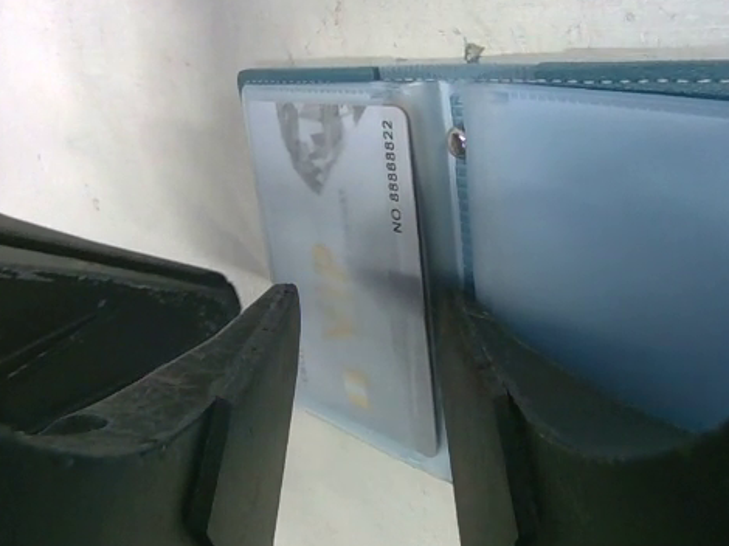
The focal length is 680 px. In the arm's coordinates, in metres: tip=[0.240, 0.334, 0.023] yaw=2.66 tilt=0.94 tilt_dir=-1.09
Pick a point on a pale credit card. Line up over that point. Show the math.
Pale credit card: at (334, 168)
Spot straight below the gripper: (394, 290)
Error right in the image: about -0.021 m
Error up in the image: about 0.024 m
Image right, in the arm's axes = (cos(yaw), sin(yaw)) = (cos(2.66), sin(2.66)) = (-0.886, 0.463)
Image up, in the arm's axes = (-sin(yaw), cos(yaw)) = (-0.463, -0.886)
Move = error right * image right + error up * image up = -0.021 * (-0.886, 0.463) + 0.024 * (-0.463, -0.886) = (0.007, -0.031) m
Goal = tip + move = (0.240, 0.334) + (0.007, -0.031) = (0.247, 0.303) m
Length of the move = sqrt(0.007^2 + (-0.031)^2) = 0.032 m
Lined up before moving (within 0.02 m)? 0.032 >= 0.02, so no
